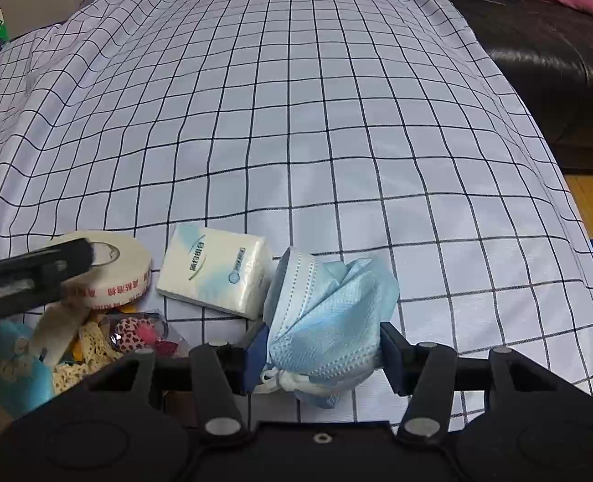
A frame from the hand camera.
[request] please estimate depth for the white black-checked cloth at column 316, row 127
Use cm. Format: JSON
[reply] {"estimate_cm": 28.3}
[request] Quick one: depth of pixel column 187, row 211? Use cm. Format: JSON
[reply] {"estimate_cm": 26.2}
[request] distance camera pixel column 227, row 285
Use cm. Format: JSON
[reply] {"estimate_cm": 20.3}
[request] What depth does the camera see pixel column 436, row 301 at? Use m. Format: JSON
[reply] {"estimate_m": 0.202}
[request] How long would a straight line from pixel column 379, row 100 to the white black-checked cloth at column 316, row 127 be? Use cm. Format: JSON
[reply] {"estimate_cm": 7.1}
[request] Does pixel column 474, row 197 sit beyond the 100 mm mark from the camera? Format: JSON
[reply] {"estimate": true}
